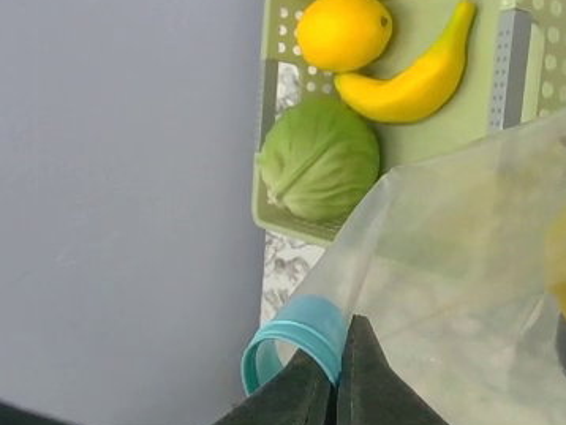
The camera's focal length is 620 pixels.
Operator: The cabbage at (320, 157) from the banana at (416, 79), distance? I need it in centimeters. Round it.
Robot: About 10 cm.
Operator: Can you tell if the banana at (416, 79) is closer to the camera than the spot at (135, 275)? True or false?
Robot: True.
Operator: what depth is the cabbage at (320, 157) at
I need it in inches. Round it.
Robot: About 19 in.
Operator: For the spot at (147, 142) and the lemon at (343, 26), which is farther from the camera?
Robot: The spot at (147, 142).
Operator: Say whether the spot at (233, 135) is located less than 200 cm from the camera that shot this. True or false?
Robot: True.
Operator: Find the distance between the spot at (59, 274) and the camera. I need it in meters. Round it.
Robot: About 0.69 m.
